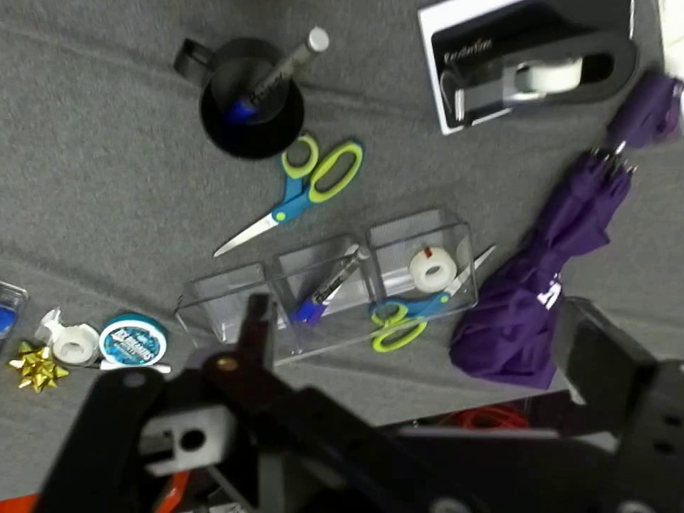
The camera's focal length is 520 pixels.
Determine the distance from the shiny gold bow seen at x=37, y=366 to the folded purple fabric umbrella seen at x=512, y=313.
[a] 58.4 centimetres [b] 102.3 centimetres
a
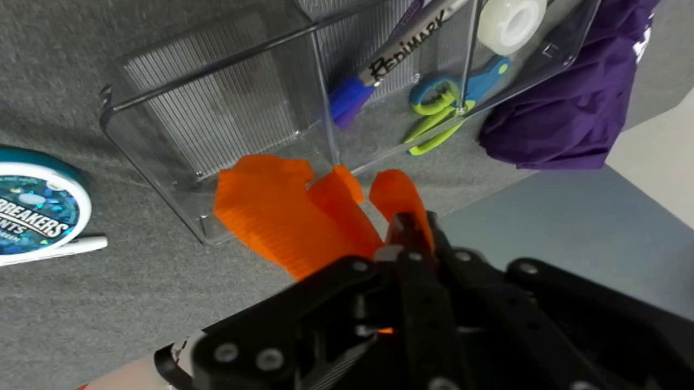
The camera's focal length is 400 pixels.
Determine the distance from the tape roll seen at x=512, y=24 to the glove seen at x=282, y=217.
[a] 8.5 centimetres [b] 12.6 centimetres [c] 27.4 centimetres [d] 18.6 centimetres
c
